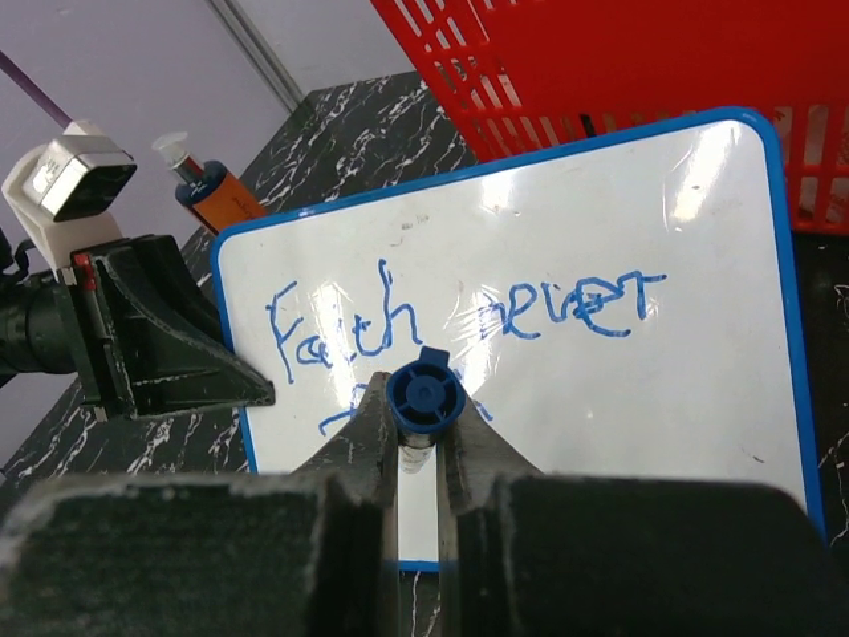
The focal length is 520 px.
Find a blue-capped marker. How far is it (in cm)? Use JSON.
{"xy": [426, 394], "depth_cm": 9.6}
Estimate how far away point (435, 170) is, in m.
0.565
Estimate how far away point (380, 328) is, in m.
0.284
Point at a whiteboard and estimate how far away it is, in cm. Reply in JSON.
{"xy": [602, 282], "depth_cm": 24.0}
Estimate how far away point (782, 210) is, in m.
0.211
